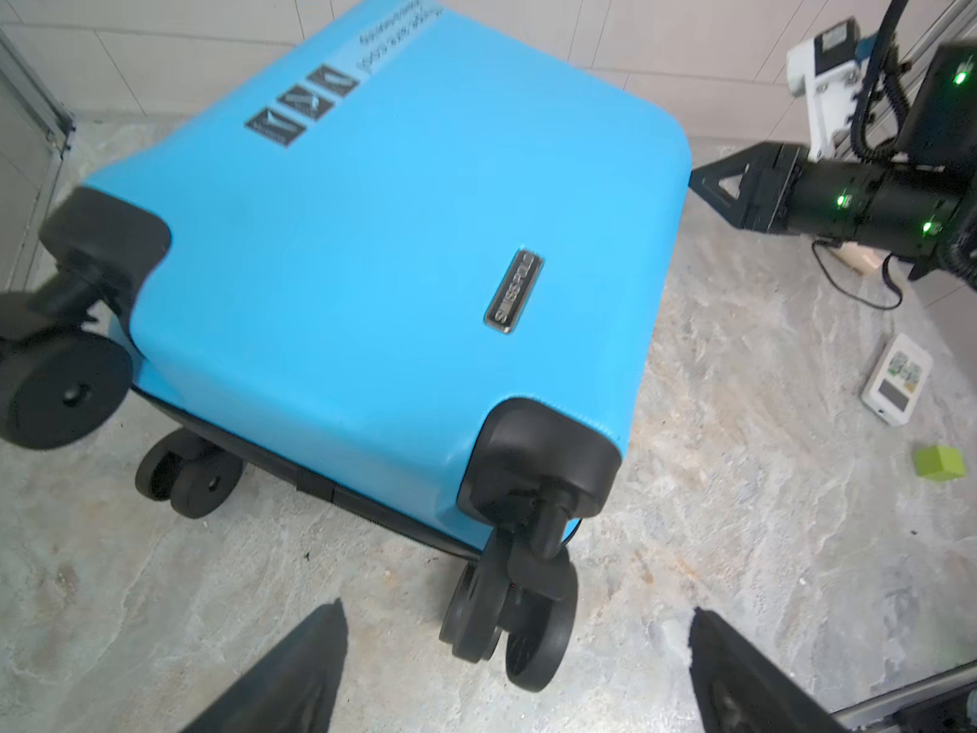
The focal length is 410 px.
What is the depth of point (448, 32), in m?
0.301
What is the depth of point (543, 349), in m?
0.202
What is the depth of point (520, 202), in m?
0.240
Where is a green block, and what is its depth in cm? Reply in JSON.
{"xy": [937, 462], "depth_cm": 48.2}
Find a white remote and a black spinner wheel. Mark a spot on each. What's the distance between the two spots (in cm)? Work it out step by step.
White remote: at (892, 390), depth ≈ 52.5 cm
Black spinner wheel: at (57, 383), depth ≈ 18.3 cm
Difference in the image plane ≈ 68.7 cm
Depth difference = 52.5 - 18.3 = 34.2 cm
Distance = sqrt(difference in the image plane^2 + depth difference^2) = sqrt(68.7^2 + 34.2^2) = 76.7 cm
